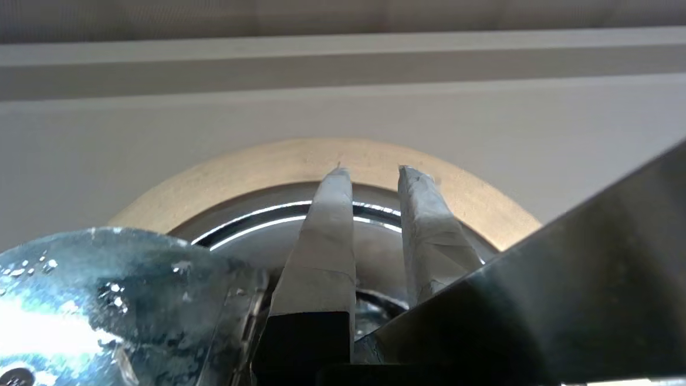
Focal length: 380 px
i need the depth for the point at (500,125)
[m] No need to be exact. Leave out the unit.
0.25

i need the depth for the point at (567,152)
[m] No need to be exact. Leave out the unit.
0.25

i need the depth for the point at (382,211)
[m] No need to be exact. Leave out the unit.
0.21

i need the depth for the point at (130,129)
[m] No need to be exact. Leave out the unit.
0.24

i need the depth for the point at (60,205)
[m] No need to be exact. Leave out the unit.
0.22

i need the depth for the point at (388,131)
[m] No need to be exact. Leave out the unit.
0.24

